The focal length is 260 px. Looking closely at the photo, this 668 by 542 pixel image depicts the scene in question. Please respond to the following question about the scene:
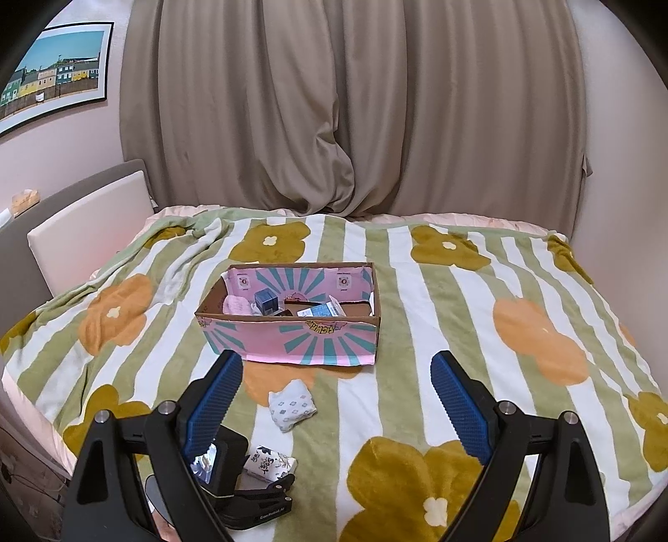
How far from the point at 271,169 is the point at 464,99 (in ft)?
2.598

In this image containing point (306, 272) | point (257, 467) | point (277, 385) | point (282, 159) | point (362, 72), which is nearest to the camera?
point (257, 467)

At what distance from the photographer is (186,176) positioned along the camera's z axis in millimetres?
988

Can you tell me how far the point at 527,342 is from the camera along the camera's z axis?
37.2cm

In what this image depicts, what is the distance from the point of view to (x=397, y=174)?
0.883 meters

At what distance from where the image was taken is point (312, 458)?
0.293m

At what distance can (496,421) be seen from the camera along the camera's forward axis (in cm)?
6.2

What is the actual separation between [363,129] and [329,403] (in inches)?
32.88

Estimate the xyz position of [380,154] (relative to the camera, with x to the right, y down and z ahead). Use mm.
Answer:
(163, -446, 799)

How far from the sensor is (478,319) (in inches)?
17.31

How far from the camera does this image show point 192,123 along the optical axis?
0.817 metres

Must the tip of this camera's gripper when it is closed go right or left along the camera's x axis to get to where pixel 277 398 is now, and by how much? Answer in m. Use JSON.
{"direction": "left", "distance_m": 0.083}

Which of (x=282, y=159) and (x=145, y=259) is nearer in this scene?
(x=145, y=259)

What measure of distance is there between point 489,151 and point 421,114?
0.988 ft

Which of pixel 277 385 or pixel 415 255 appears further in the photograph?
pixel 415 255

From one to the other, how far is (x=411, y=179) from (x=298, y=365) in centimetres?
80.4

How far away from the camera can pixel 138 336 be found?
0.474 m

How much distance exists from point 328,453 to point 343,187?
0.834 meters

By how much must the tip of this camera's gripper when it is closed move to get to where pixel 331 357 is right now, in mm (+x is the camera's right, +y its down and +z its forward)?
(-3, 83, 273)

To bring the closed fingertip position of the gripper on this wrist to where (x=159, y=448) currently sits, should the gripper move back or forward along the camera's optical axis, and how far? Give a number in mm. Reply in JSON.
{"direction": "back", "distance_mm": 80}

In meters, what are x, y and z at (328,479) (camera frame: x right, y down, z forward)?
(-0.006, 0.256, 0.264)

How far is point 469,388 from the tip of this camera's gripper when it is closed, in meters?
0.070

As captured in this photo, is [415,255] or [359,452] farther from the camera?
[415,255]

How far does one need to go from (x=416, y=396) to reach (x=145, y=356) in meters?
0.535

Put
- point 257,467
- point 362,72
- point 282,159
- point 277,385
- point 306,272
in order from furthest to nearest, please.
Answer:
point 282,159
point 362,72
point 306,272
point 277,385
point 257,467

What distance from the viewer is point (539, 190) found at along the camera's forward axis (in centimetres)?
76.2

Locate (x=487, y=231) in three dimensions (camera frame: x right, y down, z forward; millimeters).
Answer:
(533, -181, 763)
